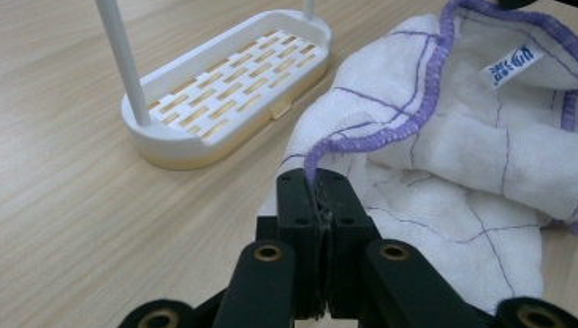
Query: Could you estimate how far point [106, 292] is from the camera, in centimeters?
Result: approx. 15 centimeters
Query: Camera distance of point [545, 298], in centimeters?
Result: approx. 16 centimeters
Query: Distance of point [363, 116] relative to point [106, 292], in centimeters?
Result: approx. 14 centimeters
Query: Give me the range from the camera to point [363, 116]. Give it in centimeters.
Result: approx. 14 centimeters
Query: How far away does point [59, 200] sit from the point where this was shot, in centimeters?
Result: approx. 18 centimeters
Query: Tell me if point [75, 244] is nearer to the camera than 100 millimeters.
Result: no
